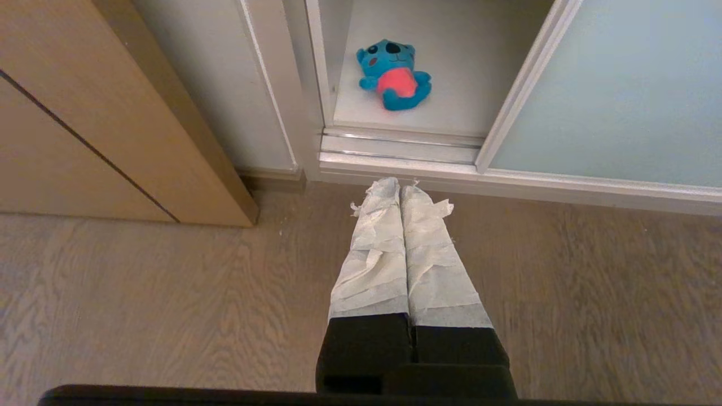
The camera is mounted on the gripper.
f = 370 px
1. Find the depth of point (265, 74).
53.4 centimeters.
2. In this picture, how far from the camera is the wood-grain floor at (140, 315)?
70.8 centimeters.
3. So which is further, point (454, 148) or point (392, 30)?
Point (392, 30).
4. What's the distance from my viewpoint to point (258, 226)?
78.5 centimeters.
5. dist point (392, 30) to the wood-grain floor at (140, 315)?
84.9 centimeters.
